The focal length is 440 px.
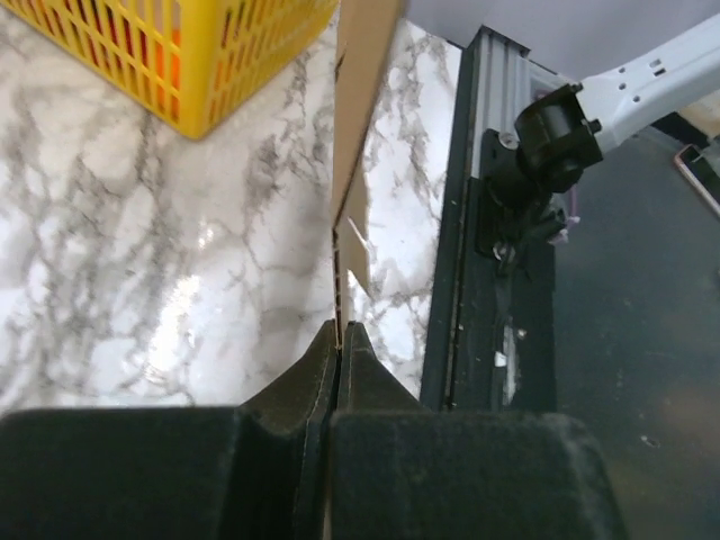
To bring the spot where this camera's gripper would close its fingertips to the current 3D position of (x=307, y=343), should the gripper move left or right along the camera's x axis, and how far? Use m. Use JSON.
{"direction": "left", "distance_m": 0.043}

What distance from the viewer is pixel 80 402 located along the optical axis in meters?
0.316

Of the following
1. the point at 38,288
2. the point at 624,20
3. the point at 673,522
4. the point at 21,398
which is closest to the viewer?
the point at 21,398

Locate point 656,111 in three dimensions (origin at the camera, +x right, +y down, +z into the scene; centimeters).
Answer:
(27.1, -15.1, 40.3)

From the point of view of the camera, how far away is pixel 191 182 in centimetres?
41.4

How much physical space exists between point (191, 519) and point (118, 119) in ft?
1.538

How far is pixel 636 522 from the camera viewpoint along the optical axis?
17.75 inches

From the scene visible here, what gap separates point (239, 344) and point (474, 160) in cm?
38.0

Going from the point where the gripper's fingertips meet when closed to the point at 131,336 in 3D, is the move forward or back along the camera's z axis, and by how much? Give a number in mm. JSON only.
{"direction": "forward", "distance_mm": 196}

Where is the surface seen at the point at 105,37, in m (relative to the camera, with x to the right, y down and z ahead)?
(-0.211, -0.195, 0.357)

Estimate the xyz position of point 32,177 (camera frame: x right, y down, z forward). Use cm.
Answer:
(-27.6, -8.2, 36.3)

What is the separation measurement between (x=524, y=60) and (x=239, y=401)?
679 mm

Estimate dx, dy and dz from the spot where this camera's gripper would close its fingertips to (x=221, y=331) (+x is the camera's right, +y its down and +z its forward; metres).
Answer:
(-0.114, 0.029, 0.223)

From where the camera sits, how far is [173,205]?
39.9 cm

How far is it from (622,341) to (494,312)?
0.190 m

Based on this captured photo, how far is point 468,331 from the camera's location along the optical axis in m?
0.469

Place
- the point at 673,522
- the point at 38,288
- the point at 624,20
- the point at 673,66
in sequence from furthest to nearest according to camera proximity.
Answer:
1. the point at 624,20
2. the point at 673,522
3. the point at 673,66
4. the point at 38,288

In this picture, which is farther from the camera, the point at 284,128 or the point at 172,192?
the point at 284,128

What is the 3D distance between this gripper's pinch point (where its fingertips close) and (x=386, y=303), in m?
0.295

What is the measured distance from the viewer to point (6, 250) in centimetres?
33.6

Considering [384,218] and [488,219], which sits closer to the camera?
[384,218]

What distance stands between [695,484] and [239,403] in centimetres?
52.0

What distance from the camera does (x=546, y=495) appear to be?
29mm

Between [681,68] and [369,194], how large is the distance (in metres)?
0.304

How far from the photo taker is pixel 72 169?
377 millimetres

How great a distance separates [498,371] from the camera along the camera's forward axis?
461mm

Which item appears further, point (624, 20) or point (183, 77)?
point (624, 20)
